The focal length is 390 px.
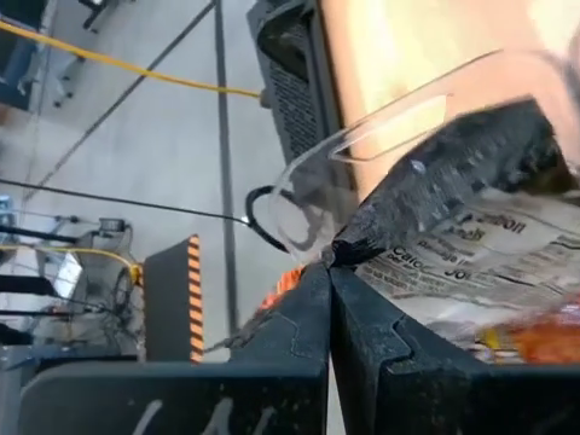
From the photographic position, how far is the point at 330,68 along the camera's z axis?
14.97 inches

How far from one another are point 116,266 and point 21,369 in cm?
82.3

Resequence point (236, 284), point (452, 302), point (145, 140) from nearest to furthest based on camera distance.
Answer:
point (452, 302) < point (236, 284) < point (145, 140)

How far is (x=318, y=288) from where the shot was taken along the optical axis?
3.47 inches

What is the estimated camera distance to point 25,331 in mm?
2760

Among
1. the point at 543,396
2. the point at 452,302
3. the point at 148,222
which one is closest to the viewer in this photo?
the point at 543,396

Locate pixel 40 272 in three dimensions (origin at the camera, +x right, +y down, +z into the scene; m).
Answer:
(-1.951, 0.430, 3.052)

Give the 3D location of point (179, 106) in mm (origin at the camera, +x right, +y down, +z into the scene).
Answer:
(-697, -698, 2481)

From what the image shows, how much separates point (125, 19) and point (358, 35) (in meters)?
3.783

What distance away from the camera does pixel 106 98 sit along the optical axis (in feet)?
10.939

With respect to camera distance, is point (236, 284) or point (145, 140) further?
point (145, 140)

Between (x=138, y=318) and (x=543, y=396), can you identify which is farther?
(x=138, y=318)

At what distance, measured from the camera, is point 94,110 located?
347.6 centimetres

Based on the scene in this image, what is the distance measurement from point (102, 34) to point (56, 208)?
1739 mm

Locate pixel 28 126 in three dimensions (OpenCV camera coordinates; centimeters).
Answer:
(-315.9, -110.2, 473.0)

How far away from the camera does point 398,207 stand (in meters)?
0.106

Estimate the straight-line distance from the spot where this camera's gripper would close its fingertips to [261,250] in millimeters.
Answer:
1617

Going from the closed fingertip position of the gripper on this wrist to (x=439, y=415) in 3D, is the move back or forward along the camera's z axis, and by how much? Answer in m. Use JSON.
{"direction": "back", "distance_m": 0.066}

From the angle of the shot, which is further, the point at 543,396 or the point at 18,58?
the point at 18,58

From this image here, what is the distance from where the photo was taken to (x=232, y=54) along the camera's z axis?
2.195 metres

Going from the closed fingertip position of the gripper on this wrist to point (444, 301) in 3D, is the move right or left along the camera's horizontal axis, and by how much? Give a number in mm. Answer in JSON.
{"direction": "right", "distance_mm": 38}

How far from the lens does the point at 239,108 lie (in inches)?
79.85

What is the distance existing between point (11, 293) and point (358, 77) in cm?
346.6

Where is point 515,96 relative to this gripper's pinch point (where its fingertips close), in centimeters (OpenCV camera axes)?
(13.8, -10.1, 14.8)

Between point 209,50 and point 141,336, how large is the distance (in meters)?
1.721

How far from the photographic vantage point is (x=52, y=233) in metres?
3.089

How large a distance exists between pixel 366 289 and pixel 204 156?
7.050 ft
